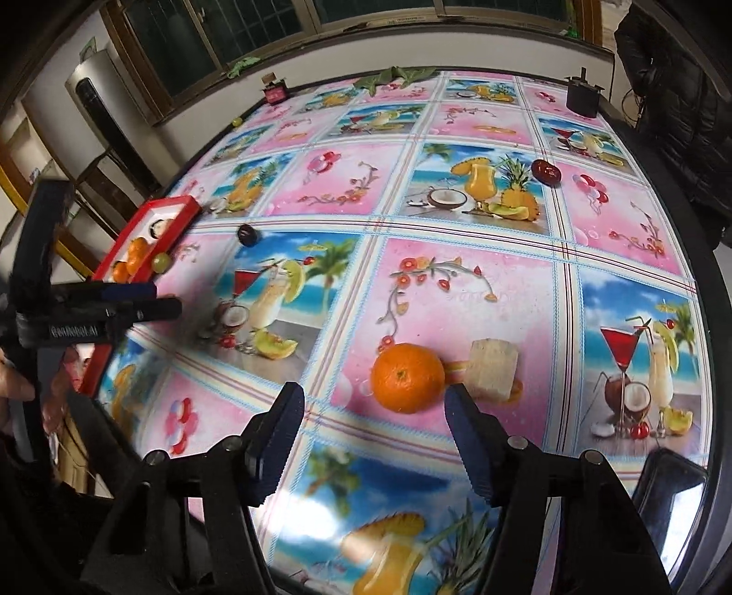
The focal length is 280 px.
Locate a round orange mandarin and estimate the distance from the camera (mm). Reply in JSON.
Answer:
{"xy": [407, 378], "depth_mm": 126}

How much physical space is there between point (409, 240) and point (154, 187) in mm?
2068

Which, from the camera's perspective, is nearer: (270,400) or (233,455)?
(233,455)

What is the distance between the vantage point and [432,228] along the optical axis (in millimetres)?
205

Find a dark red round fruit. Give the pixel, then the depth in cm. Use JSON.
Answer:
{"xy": [547, 173], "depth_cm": 19.4}

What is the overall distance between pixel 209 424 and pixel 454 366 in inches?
6.67

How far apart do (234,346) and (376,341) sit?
0.108 m

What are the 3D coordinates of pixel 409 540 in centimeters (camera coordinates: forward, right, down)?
(11.0, 1.9, 11.6)

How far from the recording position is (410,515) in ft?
0.384

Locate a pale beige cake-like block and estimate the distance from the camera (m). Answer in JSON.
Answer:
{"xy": [494, 369], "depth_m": 0.124}

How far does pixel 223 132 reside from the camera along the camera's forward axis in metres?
0.524

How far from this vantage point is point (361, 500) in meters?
0.126

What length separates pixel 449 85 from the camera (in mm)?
372

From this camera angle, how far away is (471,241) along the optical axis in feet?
0.629

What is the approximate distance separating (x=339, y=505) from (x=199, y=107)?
209.5cm

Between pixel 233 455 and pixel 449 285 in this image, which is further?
pixel 449 285

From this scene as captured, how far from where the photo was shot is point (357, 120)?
342 millimetres

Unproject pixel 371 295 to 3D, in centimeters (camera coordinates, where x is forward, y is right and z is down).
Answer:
(18.8, -0.1, -1.3)

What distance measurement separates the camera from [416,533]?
111mm

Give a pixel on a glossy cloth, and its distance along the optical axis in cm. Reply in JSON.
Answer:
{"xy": [458, 284], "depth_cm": 17.8}

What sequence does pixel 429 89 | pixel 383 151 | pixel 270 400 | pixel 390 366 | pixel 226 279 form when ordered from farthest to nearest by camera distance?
pixel 429 89
pixel 383 151
pixel 226 279
pixel 270 400
pixel 390 366
